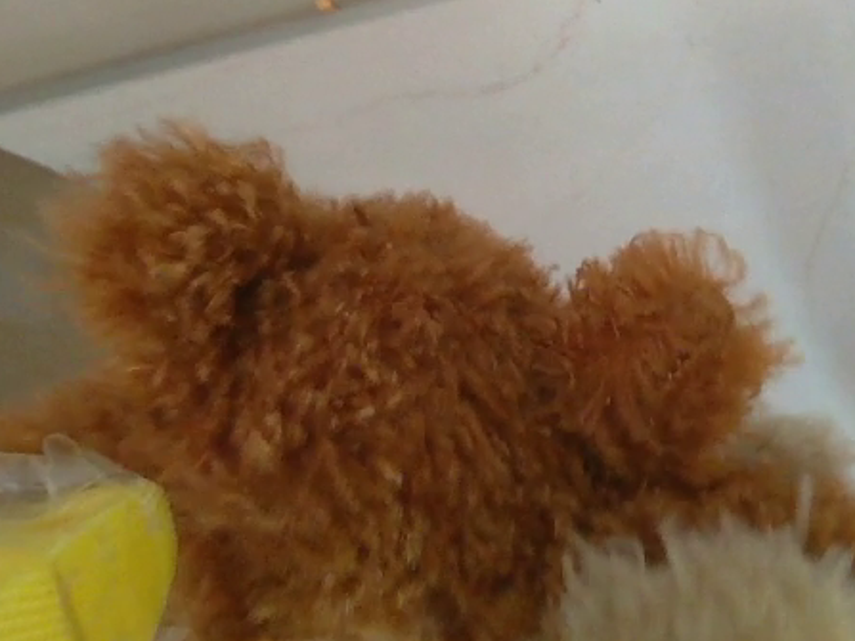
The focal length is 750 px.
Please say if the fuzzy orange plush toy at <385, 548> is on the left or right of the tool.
left

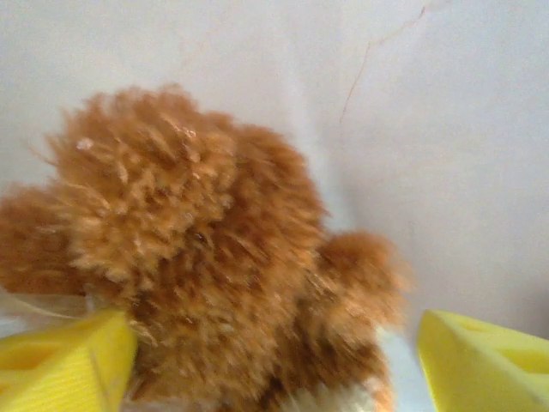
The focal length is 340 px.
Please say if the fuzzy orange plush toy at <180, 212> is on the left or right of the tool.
left

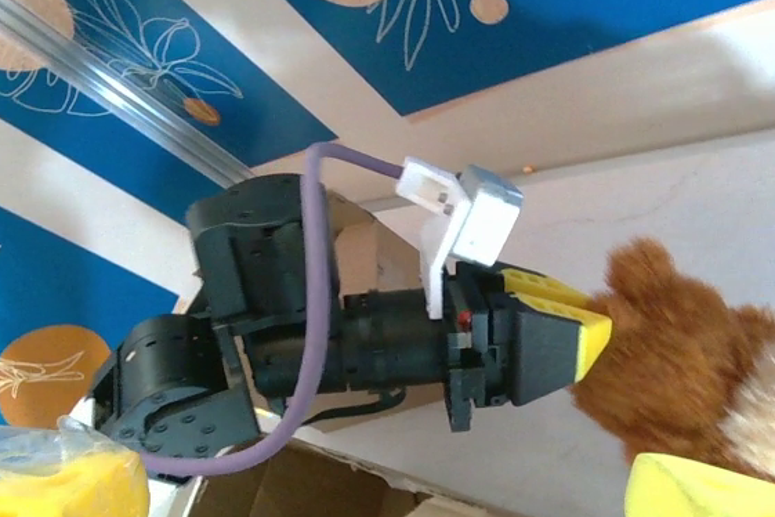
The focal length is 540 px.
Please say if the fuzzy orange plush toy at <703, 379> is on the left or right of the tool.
right

